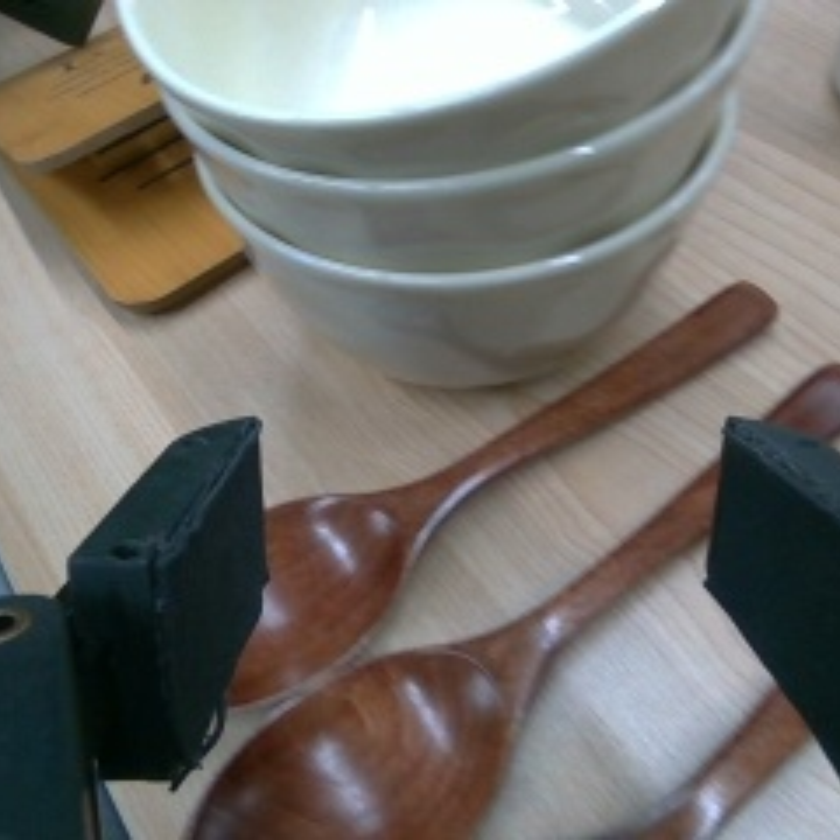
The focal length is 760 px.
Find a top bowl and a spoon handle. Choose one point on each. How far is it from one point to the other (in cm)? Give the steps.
Top bowl: at (372, 89), depth ≈ 19.9 cm
Spoon handle: at (733, 316), depth ≈ 20.1 cm
Offset in the image plane ≈ 11.2 cm
Depth offset = 20.1 - 19.9 = 0.2 cm
Distance = √(offset in the image plane² + depth offset²) = √(11.2² + 0.2²) = 11.2 cm
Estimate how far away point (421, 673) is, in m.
0.150
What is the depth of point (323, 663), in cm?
15.8
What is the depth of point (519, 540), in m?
0.178
